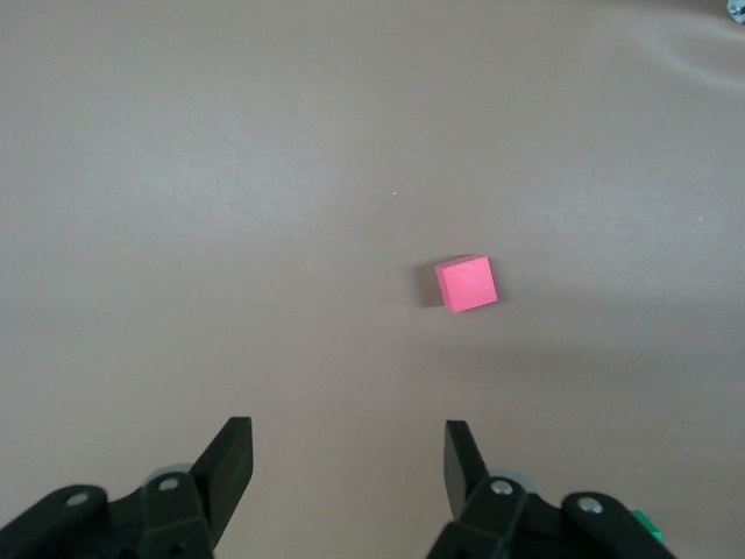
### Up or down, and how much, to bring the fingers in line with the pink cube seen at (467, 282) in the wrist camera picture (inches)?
1.1 inches up

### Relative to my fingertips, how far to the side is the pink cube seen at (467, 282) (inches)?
4.9 inches to the right

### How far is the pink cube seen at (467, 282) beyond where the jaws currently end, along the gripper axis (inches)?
~16.3 inches

